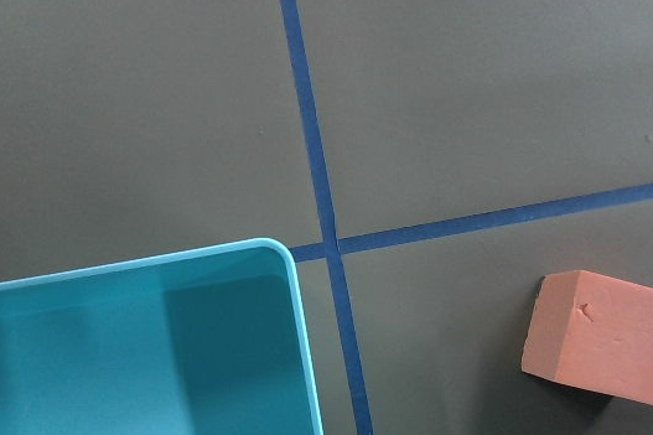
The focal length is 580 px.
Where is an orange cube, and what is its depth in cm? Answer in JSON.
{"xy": [605, 333], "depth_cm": 30.2}
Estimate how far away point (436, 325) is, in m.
0.360
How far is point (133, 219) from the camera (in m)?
0.360
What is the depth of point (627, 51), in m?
0.360
